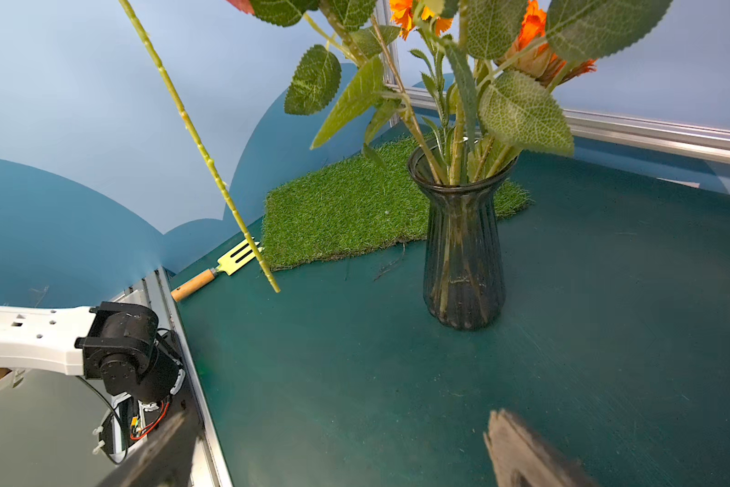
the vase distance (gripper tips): 12 inches.
